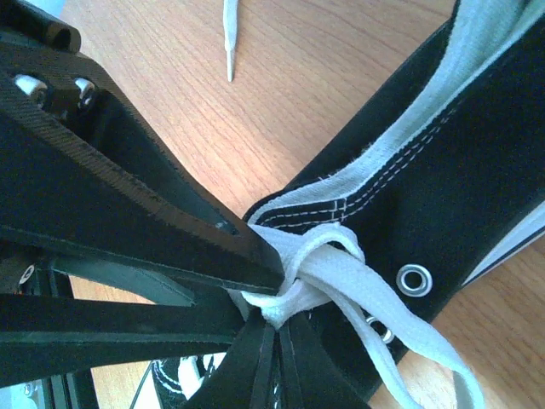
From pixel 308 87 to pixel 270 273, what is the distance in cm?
11.7

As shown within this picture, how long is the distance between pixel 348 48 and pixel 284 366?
0.14m

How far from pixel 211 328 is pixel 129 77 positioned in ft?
0.92

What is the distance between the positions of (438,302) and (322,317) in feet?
0.11

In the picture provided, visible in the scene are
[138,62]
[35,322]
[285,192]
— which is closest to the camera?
[35,322]

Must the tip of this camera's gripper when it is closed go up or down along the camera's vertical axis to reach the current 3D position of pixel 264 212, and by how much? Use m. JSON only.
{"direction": "up", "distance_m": 0.031}

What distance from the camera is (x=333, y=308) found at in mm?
101

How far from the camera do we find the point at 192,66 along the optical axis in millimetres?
234

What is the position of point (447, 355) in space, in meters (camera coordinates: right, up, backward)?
(0.046, -0.040, -0.087)

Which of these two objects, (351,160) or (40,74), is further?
(351,160)

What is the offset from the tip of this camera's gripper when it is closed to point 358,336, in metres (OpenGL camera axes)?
(0.024, -0.005, -0.003)

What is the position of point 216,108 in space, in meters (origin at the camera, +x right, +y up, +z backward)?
(-0.035, 0.060, -0.210)

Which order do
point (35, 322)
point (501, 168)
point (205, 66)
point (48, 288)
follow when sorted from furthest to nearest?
point (48, 288)
point (205, 66)
point (501, 168)
point (35, 322)

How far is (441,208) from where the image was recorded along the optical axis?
87mm

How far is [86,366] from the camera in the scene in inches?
2.70

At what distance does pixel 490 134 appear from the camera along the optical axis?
82mm

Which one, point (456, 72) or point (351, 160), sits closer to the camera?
point (456, 72)

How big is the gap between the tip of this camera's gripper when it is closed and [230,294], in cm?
1.5

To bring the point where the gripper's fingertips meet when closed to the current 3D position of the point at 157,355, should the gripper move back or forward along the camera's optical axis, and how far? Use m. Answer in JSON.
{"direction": "back", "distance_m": 0.019}

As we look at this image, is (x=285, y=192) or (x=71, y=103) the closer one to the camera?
(x=71, y=103)

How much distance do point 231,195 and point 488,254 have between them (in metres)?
0.13

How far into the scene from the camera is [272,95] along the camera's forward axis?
182 mm

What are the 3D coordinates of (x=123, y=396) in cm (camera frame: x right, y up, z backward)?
(-10.1, -13.0, -22.3)

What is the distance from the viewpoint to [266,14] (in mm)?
196

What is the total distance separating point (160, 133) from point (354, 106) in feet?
0.51

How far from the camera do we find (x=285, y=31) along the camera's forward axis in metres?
0.18

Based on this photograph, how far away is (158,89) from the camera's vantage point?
258mm
